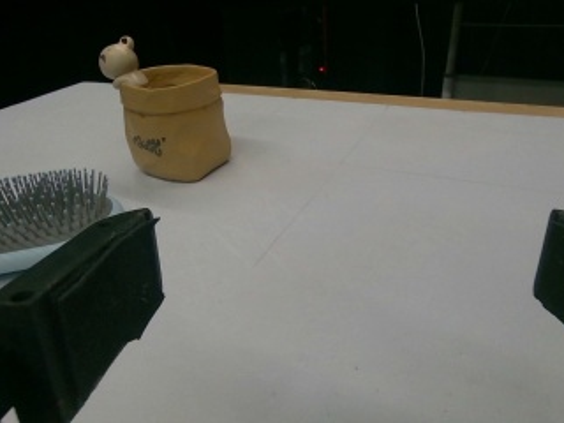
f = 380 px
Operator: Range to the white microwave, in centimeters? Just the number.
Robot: not in this picture
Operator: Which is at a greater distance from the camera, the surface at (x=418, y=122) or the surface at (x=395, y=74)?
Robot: surface at (x=395, y=74)
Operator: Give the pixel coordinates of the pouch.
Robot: (x=177, y=120)
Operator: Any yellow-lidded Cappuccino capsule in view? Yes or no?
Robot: no
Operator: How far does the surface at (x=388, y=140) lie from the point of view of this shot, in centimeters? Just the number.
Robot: 35.3
